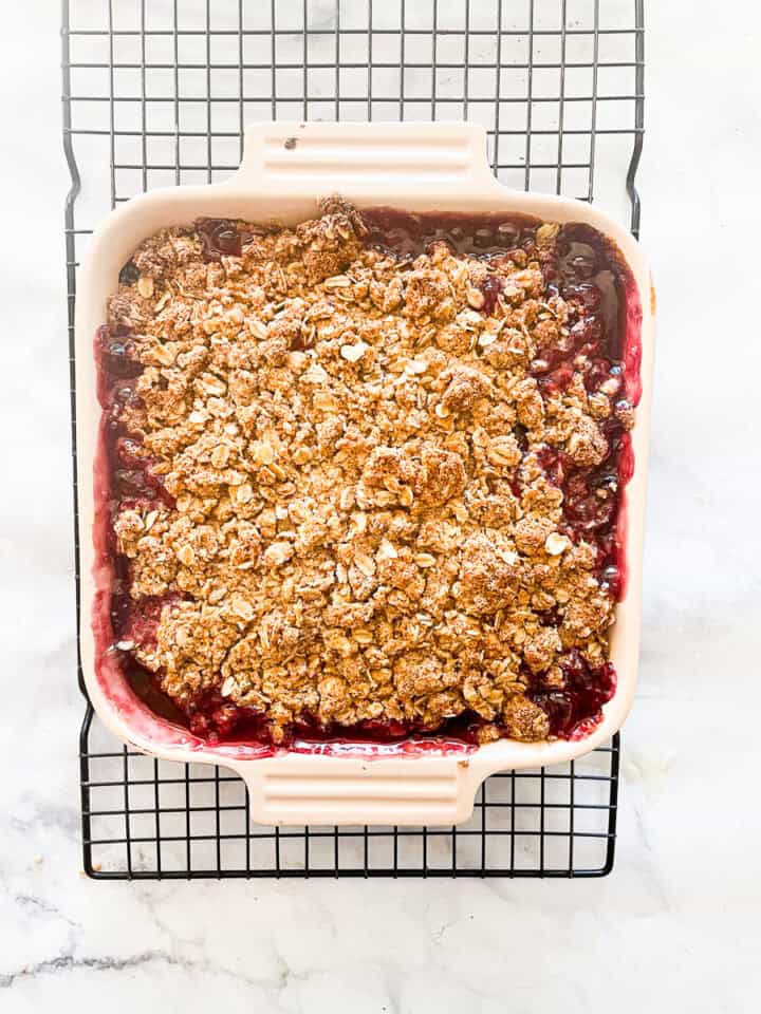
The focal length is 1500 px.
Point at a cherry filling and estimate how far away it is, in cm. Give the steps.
Location: (553, 373)
Endpoints: (122, 664), (633, 314)
Apparent size = √((633 - 122)² + (664 - 314)²) = 619 px
Actual size ≈ 26.1 cm
Distance = focal length × actual size / apparent size = 1500 × 26.1 / 619 = 63.2 cm
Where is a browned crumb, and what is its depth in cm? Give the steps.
Location: (354, 479)
Endpoints: (185, 229), (498, 732)
Apparent size = √((498 - 185)² + (732 - 229)²) = 592 px
Actual size ≈ 24.9 cm
Distance = focal length × actual size / apparent size = 1500 × 24.9 / 592 = 63.1 cm
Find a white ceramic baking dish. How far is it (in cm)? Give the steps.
Location: (293, 198)
Endpoints: (330, 124), (351, 821)
Apparent size = √((351 - 330)² + (821 - 124)²) = 697 px
Actual size ≈ 28.9 cm
Distance = focal length × actual size / apparent size = 1500 × 28.9 / 697 = 62.2 cm
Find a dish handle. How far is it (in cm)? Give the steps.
Location: (364, 158)
Endpoints: (243, 158), (486, 158)
Apparent size = 486 - 243 = 243 px
Actual size ≈ 9.9 cm
Distance = focal length × actual size / apparent size = 1500 × 9.9 / 243 = 61.1 cm
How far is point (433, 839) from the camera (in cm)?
69.6
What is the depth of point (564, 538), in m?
0.631
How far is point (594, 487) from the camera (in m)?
0.633
